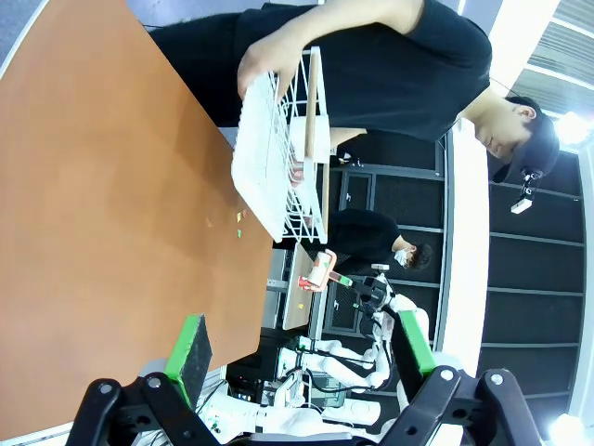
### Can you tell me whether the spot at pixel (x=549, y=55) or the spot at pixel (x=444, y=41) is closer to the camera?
The spot at pixel (x=444, y=41) is closer to the camera.

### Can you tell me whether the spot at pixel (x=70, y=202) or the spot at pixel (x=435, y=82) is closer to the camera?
The spot at pixel (x=70, y=202) is closer to the camera.

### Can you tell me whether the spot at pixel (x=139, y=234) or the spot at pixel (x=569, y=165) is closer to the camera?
The spot at pixel (x=139, y=234) is closer to the camera.

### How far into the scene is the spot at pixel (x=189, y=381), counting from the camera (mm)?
Estimated at 117 millimetres.

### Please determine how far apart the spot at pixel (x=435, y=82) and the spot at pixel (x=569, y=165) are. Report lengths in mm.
roughly 3947 millimetres

